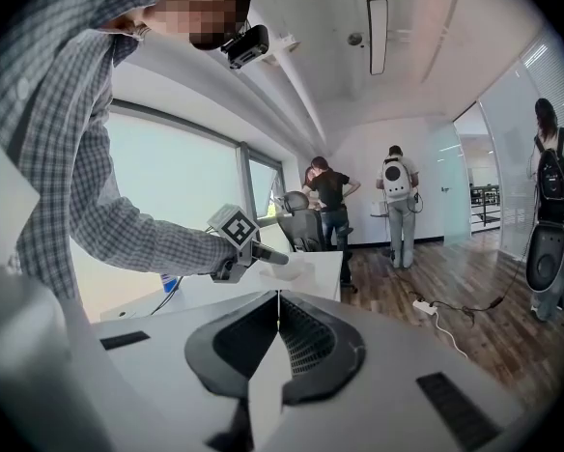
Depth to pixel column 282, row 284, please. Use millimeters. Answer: ~342 millimeters.
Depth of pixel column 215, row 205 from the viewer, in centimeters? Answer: ~120.8 centimeters.
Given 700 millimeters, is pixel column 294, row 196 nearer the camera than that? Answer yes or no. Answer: No.
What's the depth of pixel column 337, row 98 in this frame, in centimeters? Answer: ~236.8 centimeters.
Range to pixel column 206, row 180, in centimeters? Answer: ~112.8 centimeters.
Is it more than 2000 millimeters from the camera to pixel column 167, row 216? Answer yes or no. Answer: No.
